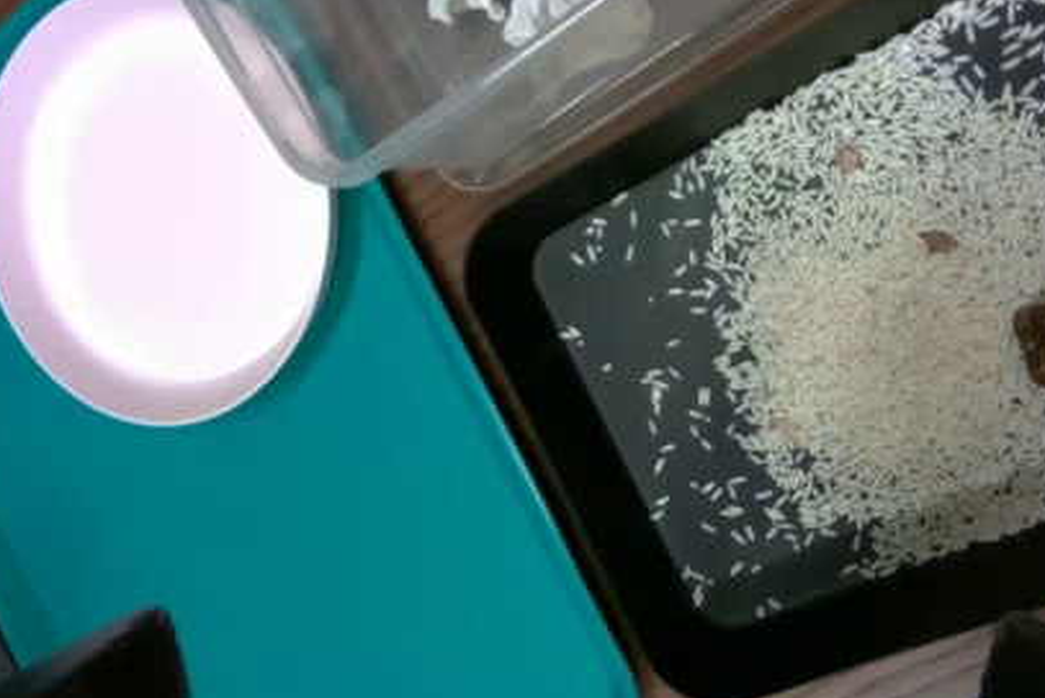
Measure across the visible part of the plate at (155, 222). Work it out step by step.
Actual size ≈ 18.3 cm
Edge pixels: (13, 54), (264, 383)
Size in pixels = √((264 − 13)² + (383 − 54)²) = 414 px
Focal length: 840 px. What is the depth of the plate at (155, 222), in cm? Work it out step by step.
Distance = focal length × actual size / size in pixels = 840 × 18.3 / 414 = 37.1 cm
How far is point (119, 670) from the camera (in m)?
0.082
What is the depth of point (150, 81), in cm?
35.9
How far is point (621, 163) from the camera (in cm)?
30.7
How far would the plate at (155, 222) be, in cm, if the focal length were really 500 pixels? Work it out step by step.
Distance = focal length × actual size / size in pixels = 500 × 18.3 / 414 = 22.1 cm
